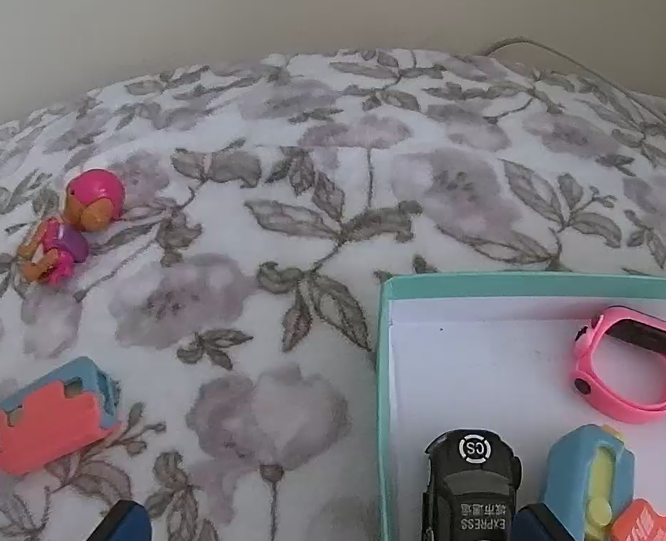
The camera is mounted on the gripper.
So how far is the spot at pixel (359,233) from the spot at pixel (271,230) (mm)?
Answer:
47
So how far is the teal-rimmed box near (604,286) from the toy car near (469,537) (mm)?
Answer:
124
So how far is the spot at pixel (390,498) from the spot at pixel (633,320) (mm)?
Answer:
134
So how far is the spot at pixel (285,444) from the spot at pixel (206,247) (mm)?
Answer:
119
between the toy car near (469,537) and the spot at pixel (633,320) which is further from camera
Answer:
spot at pixel (633,320)
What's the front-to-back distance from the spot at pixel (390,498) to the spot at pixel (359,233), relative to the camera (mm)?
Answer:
100
